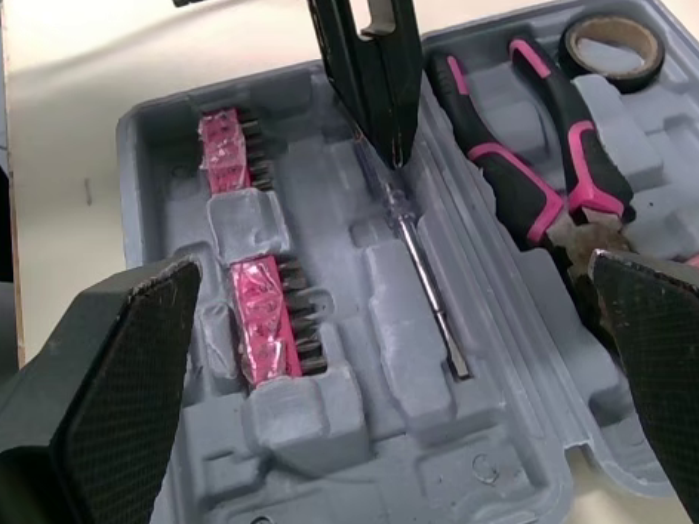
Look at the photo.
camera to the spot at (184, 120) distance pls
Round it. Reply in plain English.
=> Looking through the camera, the spot at (184, 120) is about 25 centimeters away.
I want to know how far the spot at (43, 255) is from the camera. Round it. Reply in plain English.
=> The z-distance from the camera to the spot at (43, 255) is 24 centimeters.
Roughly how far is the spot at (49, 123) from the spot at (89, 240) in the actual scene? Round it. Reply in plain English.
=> The distance of the spot at (49, 123) from the spot at (89, 240) is about 8 centimeters.
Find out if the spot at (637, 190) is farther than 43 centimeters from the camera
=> Nope.
